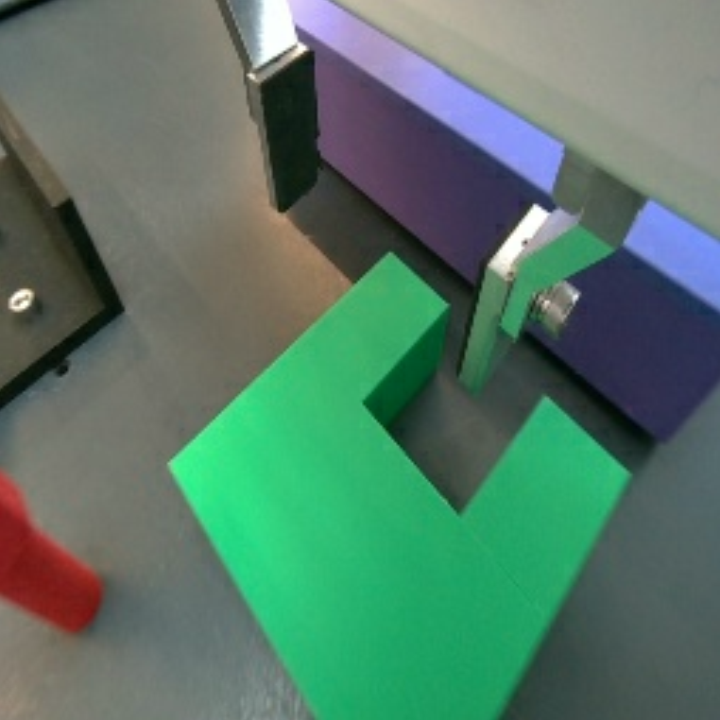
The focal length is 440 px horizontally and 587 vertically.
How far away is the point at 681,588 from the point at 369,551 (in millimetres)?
108

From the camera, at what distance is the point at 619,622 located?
14.3 centimetres

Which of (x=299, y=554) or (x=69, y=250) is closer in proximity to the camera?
(x=299, y=554)

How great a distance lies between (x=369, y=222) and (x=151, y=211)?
0.12 m

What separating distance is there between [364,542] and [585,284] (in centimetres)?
10.4

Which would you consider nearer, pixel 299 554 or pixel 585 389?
pixel 299 554

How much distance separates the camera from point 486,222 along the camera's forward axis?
18.0 cm

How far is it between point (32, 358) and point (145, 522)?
7.8 cm

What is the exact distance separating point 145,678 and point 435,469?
10.8 centimetres

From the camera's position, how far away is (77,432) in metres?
0.17

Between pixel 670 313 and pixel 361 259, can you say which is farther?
pixel 361 259

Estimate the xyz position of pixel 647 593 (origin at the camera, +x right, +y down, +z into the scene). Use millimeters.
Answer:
(95, 58, 147)

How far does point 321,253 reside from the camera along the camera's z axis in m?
0.22

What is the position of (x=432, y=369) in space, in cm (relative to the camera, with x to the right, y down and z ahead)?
(3.0, 0.3, 18.2)

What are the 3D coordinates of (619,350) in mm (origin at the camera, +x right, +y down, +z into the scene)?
(93, -3, 160)

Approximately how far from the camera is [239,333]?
0.19 m

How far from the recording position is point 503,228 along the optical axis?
0.17m

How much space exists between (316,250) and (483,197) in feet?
0.27

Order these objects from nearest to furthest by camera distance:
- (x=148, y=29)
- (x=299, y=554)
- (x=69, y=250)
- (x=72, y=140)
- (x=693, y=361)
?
(x=299, y=554) < (x=693, y=361) < (x=69, y=250) < (x=72, y=140) < (x=148, y=29)

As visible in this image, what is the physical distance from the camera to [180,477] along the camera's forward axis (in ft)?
0.43

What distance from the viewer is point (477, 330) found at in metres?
0.13

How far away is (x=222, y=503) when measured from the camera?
0.420 ft

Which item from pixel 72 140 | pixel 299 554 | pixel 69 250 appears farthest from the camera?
pixel 72 140
